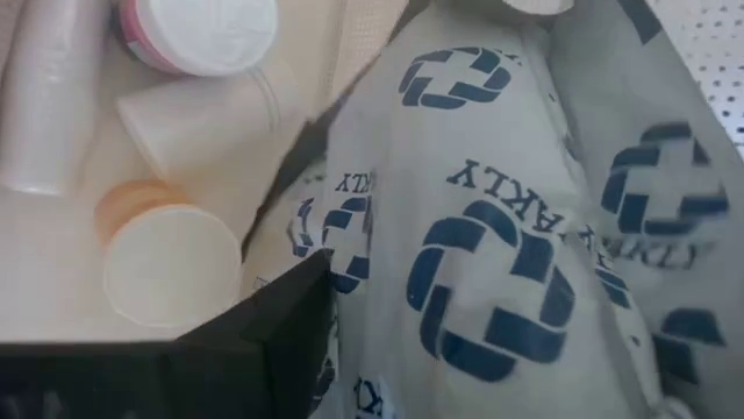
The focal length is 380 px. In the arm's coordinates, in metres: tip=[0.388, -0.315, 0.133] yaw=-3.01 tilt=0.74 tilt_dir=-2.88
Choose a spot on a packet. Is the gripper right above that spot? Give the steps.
Packet: pixel (500, 268)
Where the gripper would land: (224, 195)
Error right in the picture ~ -0.014 m, after correcting for the viewing angle (in raw pixels, the point is right of the landing spot)
Error up in the picture ~ 0.018 m, after correcting for the viewing angle (in raw pixels, the point is below the landing spot)
Picture right, in the arm's axes = (cos(yaw), sin(yaw)) = (cos(-3.01), sin(-3.01)) = (-0.991, -0.131)
Picture up, in the arm's axes = (-sin(yaw), cos(yaw)) = (0.131, -0.991)
Move = error right * picture right + error up * picture up = -0.014 * (-0.991, -0.131) + 0.018 * (0.131, -0.991) = (0.016, -0.016) m
Target = tip + move = (0.388, -0.315) + (0.016, -0.016) = (0.404, -0.331) m
Distance to move = sqrt(0.016**2 + (-0.016)**2) = 0.023 m
Lined up (within 0.02 m)? 0.023 >= 0.02, so no
